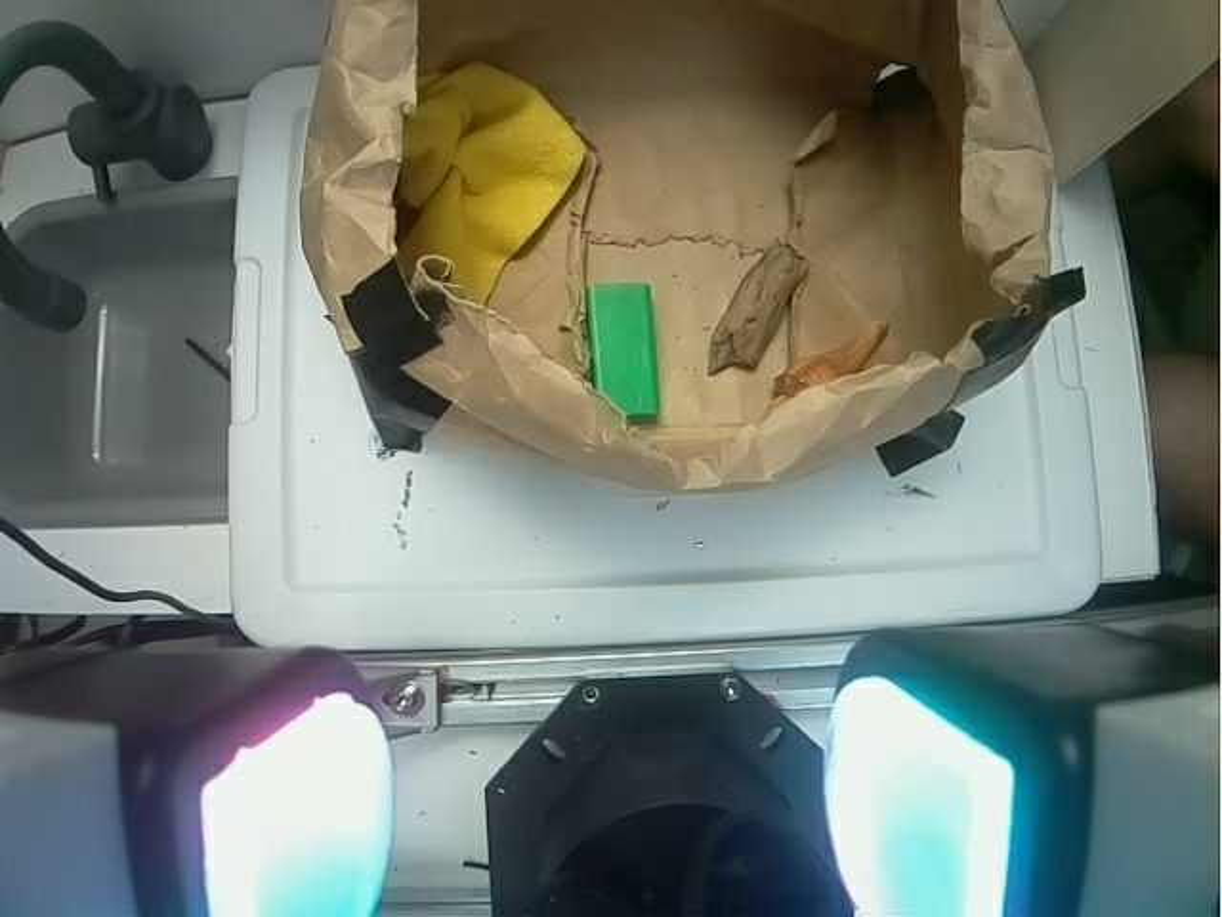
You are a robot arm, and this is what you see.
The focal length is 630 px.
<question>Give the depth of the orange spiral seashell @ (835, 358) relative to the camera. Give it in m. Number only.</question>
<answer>0.284</answer>
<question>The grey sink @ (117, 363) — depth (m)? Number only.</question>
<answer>0.367</answer>
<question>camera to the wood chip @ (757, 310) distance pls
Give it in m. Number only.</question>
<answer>0.277</answer>
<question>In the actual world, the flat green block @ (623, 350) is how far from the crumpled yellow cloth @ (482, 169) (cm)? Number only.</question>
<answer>10.4</answer>
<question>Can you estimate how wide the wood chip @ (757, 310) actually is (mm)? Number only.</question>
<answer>23</answer>
